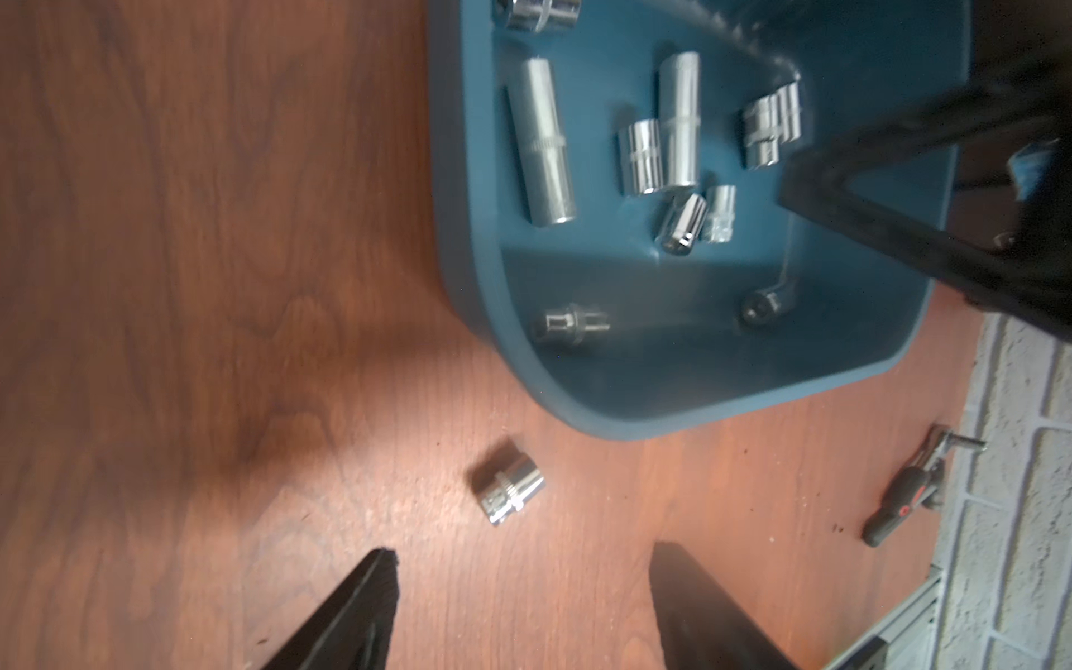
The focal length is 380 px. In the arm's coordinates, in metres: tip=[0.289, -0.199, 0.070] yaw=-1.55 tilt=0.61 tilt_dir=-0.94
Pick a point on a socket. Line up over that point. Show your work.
Socket: pixel (510, 486)
Spot straight below the gripper: (455, 462)
Error right in the image ≈ 0.017 m
Error up in the image ≈ -0.007 m
Image right, in the arm's axes = (cos(yaw), sin(yaw)) = (cos(-1.55), sin(-1.55)) = (0.021, -1.000)
Image up, in the arm's axes = (-sin(yaw), cos(yaw)) = (1.000, 0.021)
Move = error right · image right + error up · image up = 0.017 · (0.021, -1.000) + (-0.007) · (1.000, 0.021) = (-0.007, -0.017) m
Goal = tip + move = (0.289, -0.199) + (-0.007, -0.017) = (0.282, -0.216) m
Length of the move = √((-0.007)² + (-0.017)²) = 0.018 m
Lined up before the move (within 0.02 m)? 0.018 < 0.02, so yes
